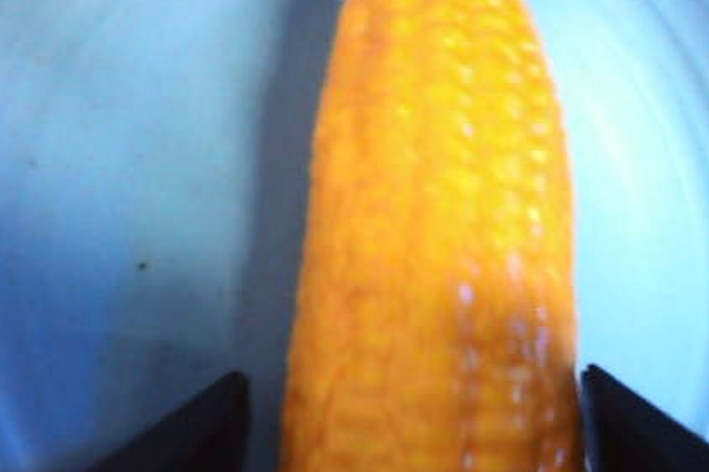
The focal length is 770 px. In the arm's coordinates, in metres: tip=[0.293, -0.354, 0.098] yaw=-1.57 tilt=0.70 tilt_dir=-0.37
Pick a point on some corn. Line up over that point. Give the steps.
Corn: pixel (428, 274)
Going straight down, the gripper lands at: (423, 390)
Offset right in the picture ≈ -0.005 m
Offset up in the picture ≈ 0.015 m
Picture right, in the arm's axes = (cos(yaw), sin(yaw)) = (cos(-1.57), sin(-1.57)) = (0.001, -1.000)
Picture up, in the arm's axes = (-sin(yaw), cos(yaw)) = (1.000, 0.001)
Move = offset right × picture right + offset up × picture up = -0.005 × (0.001, -1.000) + 0.015 × (1.000, 0.001) = (0.015, 0.005) m
Goal = tip + move = (0.293, -0.354) + (0.015, 0.005) = (0.308, -0.349) m
Length of the move = √(0.015² + 0.005²) = 0.016 m
Already lined up (within 0.02 m)? 0.016 < 0.02, so yes
